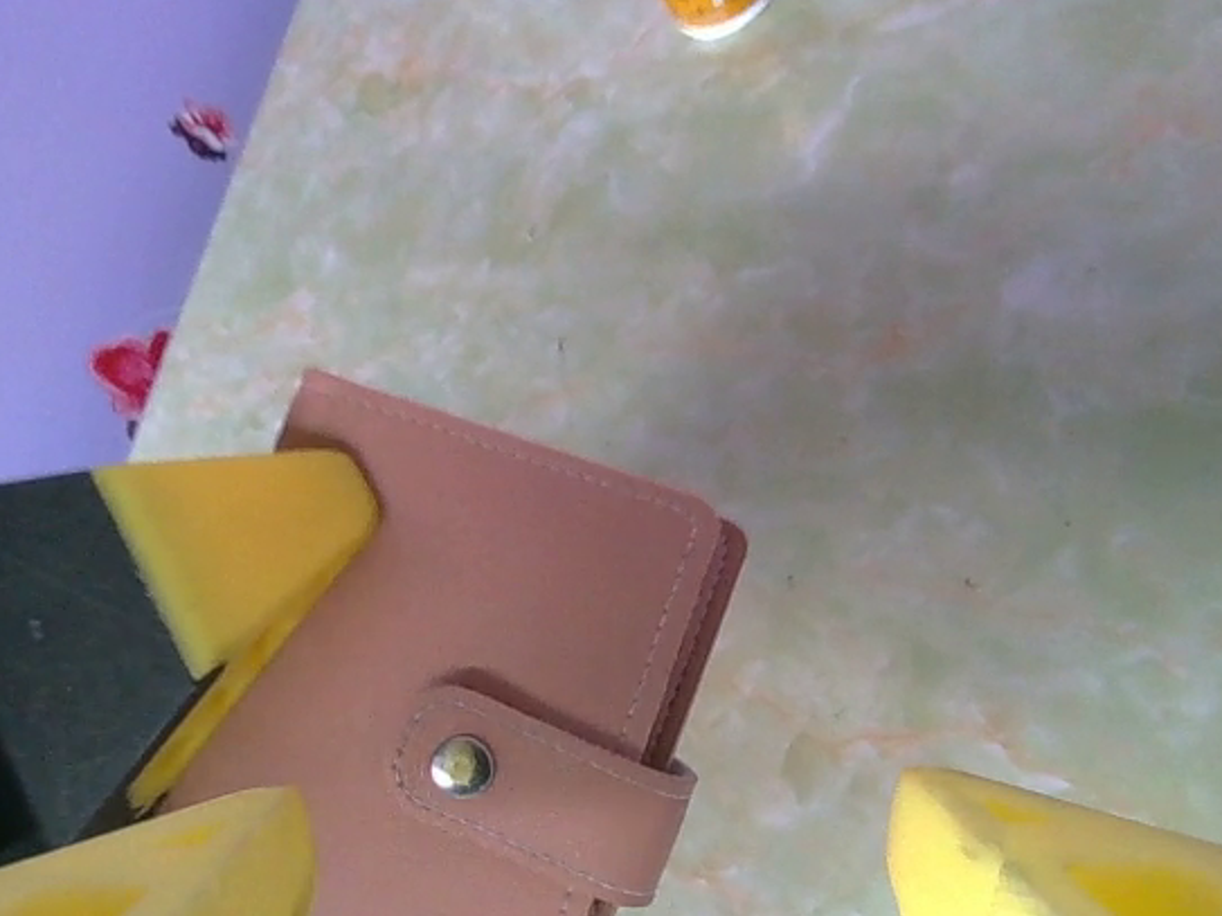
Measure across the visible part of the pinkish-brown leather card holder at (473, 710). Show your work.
Actual size ≈ 7.3 cm
Opposite edges: (260, 678), (685, 812)
Size in pixels = sqrt((685 - 260)^2 + (812 - 678)^2) = 446 px
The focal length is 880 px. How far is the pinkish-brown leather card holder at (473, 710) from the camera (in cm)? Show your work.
Distance from the camera = focal length * actual size / size in pixels = 880 * 7.3 / 446 = 14.4 cm
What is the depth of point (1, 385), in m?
0.548
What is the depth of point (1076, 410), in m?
0.244
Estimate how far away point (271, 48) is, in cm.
64.2
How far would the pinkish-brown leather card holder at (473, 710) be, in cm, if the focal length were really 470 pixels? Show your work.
Distance from the camera = focal length * actual size / size in pixels = 470 * 7.3 / 446 = 7.7 cm
